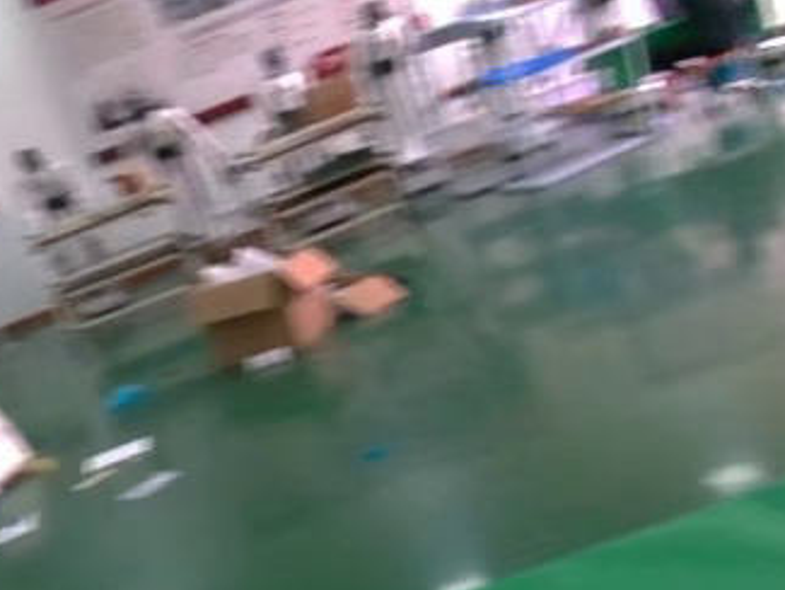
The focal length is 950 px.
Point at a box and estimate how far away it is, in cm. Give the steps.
Location: (254, 313)
Endpoints: (203, 328), (325, 297)
Size in pixels = √((325 - 203)² + (328 - 297)²) = 126 px
Physical size ≈ 60.6 cm
Distance = focal length × physical size / size in pixels = 950 × 60.6 / 126 = 456.9 cm
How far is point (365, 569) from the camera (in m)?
2.563
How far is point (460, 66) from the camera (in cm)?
697.6
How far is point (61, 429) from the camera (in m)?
4.940
